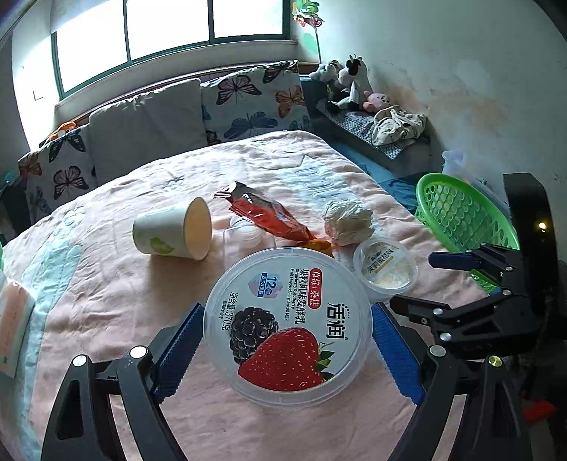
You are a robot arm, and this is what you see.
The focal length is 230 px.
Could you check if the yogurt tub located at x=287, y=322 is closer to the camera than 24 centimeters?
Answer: yes
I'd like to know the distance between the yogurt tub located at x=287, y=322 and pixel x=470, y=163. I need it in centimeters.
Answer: Somewhere around 110.1 centimeters.
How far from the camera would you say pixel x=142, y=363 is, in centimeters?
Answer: It's about 6.1 centimeters away.
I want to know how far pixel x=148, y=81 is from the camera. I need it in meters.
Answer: 1.228 meters.
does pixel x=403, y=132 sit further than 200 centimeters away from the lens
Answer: no
